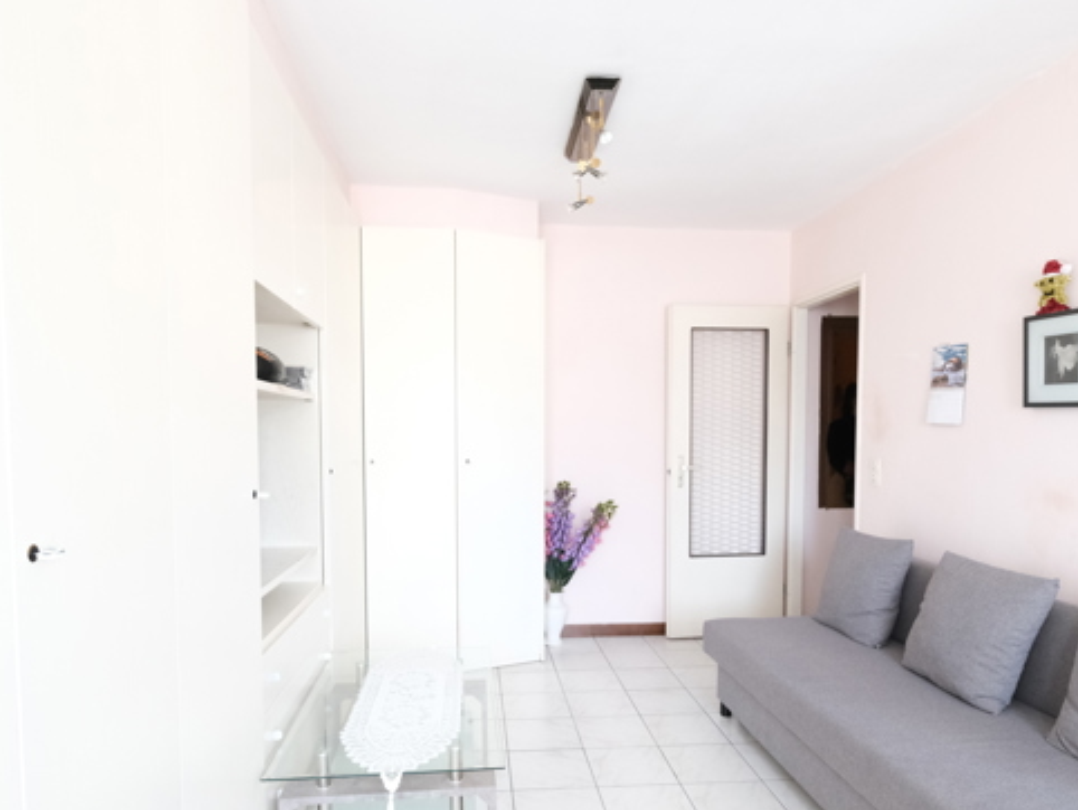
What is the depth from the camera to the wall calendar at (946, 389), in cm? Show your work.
Edge pixels: (950, 343), (944, 425)
True span parallel to the image plane ≈ 33.8 cm
Span in pixels = √((950 − 944)² + (425 − 343)²) = 82 px
Focal length ≈ 670 px
Depth = focal length × true span ÷ span in pixels = 670 × 33.8 ÷ 82 = 276.2 cm
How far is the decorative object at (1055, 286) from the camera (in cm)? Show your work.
Edge pixels: (1053, 259), (1050, 313)
True span parallel to the image plane ≈ 18.1 cm
Span in pixels = √((1053 − 1050)² + (313 − 259)²) = 54 px
Depth = focal length × true span ÷ span in pixels = 670 × 18.1 ÷ 54 = 224.6 cm
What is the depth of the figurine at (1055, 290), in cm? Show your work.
Edge pixels: (1053, 259), (1050, 313)
True span parallel to the image plane ≈ 18.1 cm
Span in pixels = √((1053 − 1050)² + (313 − 259)²) = 54 px
Depth = focal length × true span ÷ span in pixels = 670 × 18.1 ÷ 54 = 224.6 cm
